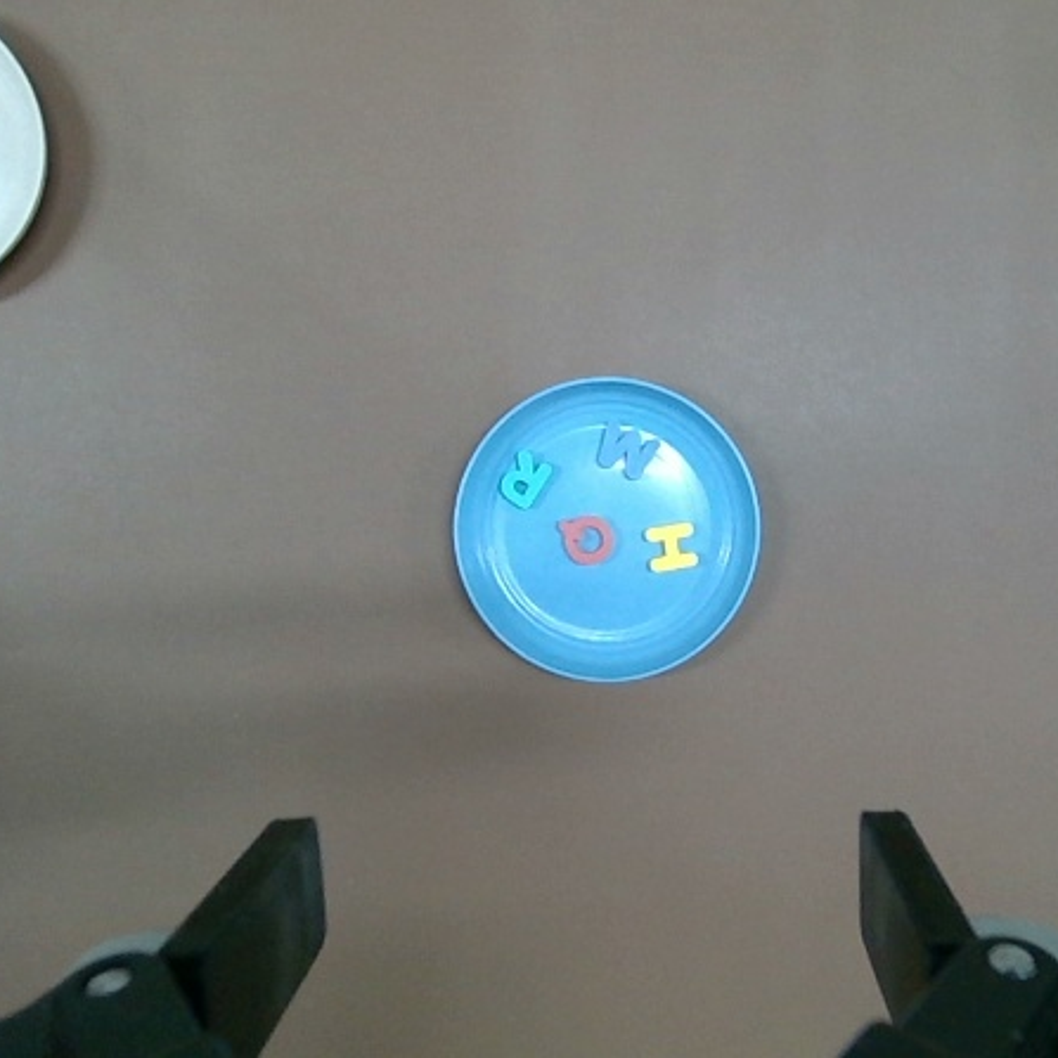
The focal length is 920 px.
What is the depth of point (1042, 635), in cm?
62.3
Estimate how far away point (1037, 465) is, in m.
0.619
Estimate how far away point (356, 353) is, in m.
0.609
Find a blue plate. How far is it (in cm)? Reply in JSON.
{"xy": [609, 502], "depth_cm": 60.8}
